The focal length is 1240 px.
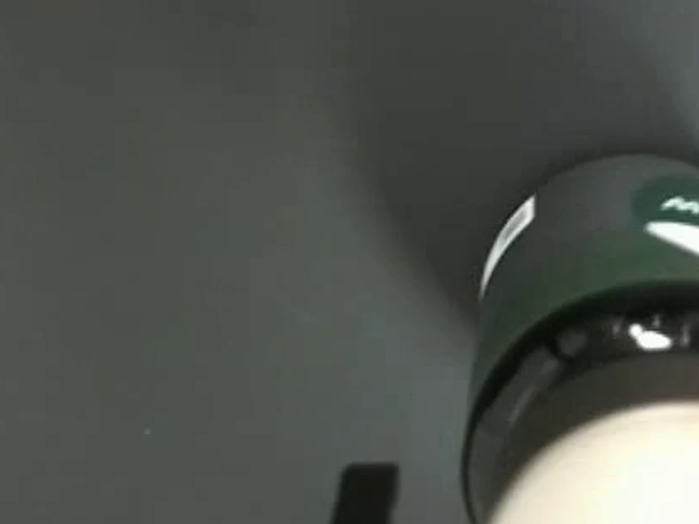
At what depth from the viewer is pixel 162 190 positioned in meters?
0.281

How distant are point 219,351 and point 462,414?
58 mm

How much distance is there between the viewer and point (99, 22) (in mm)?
271

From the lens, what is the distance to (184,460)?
0.304 meters

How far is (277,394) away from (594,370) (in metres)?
0.136

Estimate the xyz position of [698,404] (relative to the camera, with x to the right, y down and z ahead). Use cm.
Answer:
(4.5, 1.8, 15.6)

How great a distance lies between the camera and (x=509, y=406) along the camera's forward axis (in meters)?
0.178

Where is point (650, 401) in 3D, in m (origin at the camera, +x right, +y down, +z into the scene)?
(0.039, 0.018, 0.158)

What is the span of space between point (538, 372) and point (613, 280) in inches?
0.87

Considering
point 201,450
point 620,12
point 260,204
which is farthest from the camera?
point 201,450

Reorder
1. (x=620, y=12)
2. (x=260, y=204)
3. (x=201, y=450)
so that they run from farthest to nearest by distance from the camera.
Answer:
(x=201, y=450) > (x=260, y=204) > (x=620, y=12)

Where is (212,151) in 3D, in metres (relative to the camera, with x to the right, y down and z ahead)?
(-0.029, -0.023, 0.277)

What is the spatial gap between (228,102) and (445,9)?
5.0cm

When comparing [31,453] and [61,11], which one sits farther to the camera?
[31,453]

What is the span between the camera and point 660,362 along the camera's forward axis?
6.58 inches

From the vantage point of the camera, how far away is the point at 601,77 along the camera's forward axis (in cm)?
25.9

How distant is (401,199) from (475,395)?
0.089m

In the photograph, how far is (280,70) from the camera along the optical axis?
0.881 ft

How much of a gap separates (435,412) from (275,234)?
5.6cm

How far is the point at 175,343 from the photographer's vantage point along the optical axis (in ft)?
0.964

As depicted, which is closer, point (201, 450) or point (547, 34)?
point (547, 34)

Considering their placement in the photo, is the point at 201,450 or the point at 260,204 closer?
the point at 260,204

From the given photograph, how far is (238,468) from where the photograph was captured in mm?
303
